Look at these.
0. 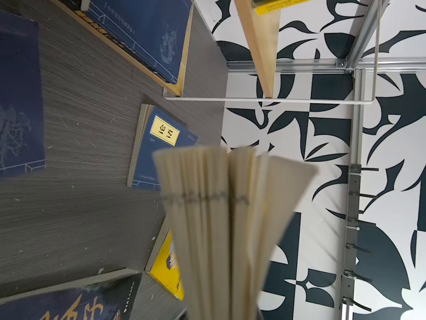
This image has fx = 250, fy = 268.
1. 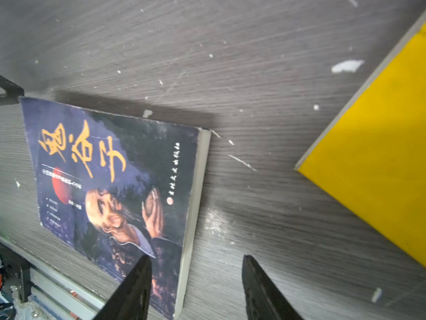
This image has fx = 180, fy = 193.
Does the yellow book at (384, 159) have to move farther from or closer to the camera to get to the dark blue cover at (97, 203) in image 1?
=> Farther.
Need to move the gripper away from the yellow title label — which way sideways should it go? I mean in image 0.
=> Right.
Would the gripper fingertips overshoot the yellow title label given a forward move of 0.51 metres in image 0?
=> Yes.
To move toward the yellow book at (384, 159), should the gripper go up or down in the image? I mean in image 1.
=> Up.
